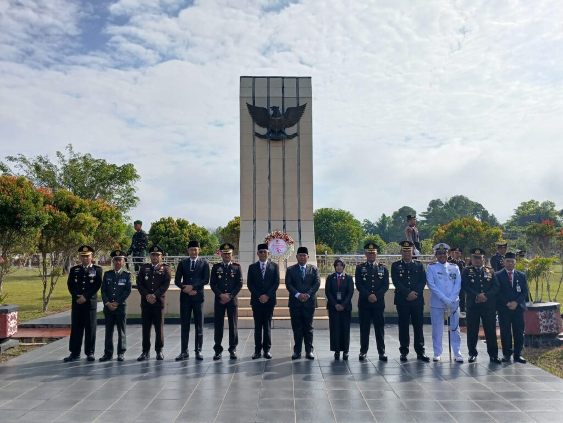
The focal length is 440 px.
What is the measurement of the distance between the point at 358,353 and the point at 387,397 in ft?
6.38

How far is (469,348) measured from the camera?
5871mm

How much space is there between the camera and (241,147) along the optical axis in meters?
11.2

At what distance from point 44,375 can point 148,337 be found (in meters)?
1.28

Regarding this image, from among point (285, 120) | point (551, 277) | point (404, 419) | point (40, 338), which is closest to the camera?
point (404, 419)

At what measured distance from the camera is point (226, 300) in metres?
6.01

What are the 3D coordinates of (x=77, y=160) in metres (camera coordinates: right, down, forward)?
(-12.65, -3.18, 27.05)

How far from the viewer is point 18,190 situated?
27.5 feet

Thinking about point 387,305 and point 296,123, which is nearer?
point 387,305

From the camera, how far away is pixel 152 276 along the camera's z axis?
6078mm

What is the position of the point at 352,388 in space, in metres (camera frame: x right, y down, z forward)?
(0.75, 1.87, 4.62)

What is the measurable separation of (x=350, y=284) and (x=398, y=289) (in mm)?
667

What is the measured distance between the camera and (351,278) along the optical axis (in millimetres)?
6035

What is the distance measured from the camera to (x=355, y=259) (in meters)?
10.8

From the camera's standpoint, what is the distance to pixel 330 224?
3612 centimetres

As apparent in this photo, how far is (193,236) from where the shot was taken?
26.7 meters

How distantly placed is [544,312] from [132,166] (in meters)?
25.3

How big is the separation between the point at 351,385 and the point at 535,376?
7.43 ft

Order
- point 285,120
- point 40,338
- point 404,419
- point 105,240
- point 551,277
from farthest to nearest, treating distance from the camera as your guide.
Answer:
point 551,277 > point 105,240 > point 285,120 > point 40,338 > point 404,419

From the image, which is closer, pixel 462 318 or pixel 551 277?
pixel 462 318

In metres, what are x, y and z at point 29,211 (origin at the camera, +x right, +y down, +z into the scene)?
(-4.88, -0.01, 8.45)

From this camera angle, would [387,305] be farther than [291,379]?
Yes

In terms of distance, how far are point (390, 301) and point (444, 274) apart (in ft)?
11.3
